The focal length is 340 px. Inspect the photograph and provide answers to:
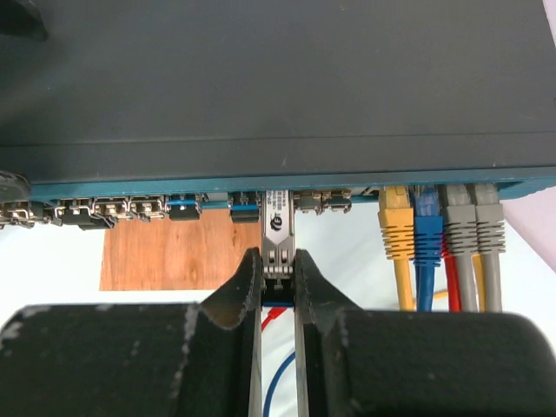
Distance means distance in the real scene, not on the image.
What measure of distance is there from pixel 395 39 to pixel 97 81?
0.127m

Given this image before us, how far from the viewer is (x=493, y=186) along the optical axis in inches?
5.91

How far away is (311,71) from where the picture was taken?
142mm

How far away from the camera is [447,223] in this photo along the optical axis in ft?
0.486

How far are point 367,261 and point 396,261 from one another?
0.284 meters

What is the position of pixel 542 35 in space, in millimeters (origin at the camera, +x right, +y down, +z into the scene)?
(115, -78, 148)

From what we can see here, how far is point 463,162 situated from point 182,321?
0.448 feet

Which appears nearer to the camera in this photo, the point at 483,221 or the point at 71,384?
the point at 71,384

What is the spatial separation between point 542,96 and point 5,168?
223 mm

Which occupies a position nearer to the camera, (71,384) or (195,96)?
(71,384)

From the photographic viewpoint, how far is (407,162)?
13.8 centimetres

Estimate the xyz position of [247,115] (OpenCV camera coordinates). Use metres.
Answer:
(-0.014, -0.039, 0.138)

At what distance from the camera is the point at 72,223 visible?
14.1 centimetres

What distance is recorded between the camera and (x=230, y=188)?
5.29 inches

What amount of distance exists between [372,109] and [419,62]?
0.100 ft

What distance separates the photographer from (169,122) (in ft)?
0.447

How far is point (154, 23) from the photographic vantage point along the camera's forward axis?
5.60 inches

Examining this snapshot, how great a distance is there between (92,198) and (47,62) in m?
0.059

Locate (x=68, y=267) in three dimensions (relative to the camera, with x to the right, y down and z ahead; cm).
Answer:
(-26.4, 6.9, 41.5)

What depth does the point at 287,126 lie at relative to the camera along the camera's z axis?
0.453 feet
